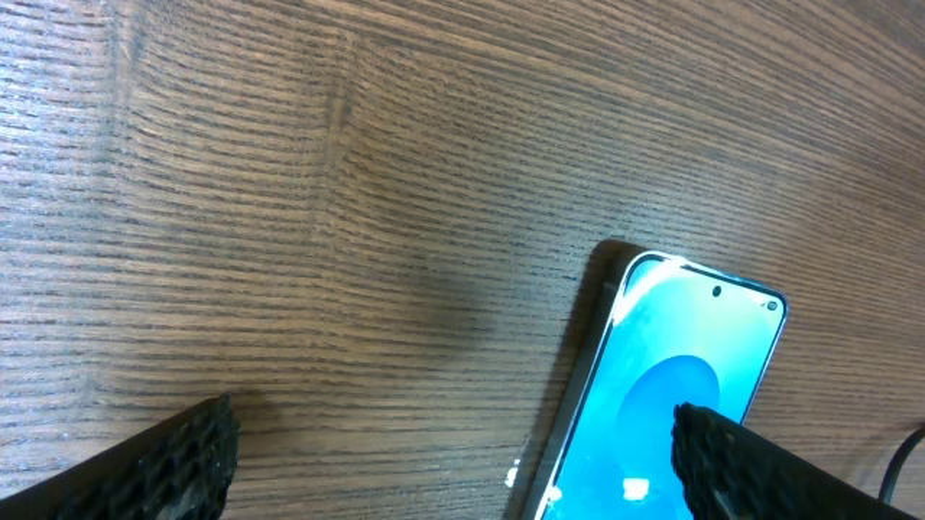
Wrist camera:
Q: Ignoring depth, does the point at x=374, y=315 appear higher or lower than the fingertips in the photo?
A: higher
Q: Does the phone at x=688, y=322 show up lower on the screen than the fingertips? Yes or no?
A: no
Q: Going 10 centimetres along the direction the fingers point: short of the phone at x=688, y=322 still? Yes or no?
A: no
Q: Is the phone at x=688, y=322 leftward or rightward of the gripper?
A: right
